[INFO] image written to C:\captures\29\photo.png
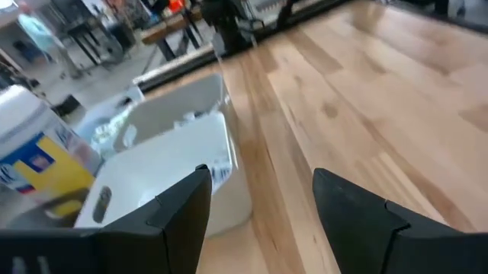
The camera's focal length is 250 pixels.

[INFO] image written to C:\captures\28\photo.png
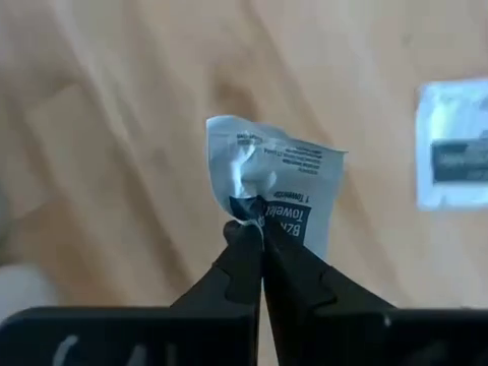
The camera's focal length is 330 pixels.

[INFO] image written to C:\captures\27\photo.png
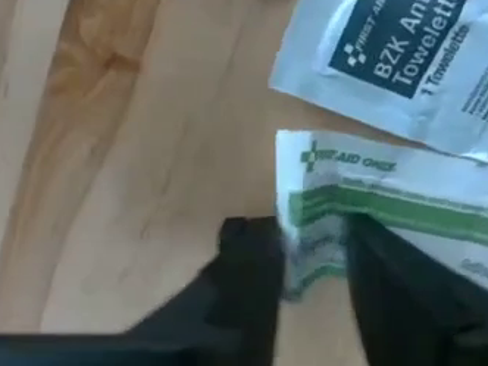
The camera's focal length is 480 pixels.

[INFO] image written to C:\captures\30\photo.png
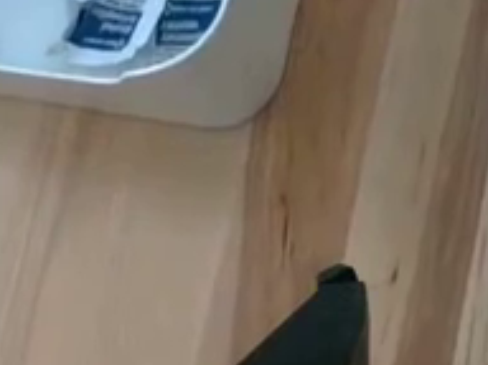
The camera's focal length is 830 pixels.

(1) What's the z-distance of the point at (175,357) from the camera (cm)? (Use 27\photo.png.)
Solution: 3
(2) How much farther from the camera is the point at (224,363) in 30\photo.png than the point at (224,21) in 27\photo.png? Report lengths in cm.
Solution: 23
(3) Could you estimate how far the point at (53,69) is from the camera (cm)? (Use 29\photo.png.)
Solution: 435
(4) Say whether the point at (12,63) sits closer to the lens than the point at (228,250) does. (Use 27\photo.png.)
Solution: Yes
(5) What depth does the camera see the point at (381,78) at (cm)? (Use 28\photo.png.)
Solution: 15
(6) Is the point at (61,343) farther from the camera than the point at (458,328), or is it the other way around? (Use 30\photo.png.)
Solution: point at (61,343)
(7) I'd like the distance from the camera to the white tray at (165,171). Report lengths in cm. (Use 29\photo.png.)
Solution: 39
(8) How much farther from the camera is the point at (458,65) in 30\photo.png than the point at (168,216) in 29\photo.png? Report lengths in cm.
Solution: 23
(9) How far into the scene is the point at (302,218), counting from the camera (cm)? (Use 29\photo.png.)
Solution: 27
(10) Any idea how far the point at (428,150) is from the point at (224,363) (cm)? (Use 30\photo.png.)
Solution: 10
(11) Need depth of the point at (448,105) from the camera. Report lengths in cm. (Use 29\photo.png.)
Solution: 30
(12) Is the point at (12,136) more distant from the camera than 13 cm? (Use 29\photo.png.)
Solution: Yes
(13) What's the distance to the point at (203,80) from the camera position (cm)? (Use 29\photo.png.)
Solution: 46
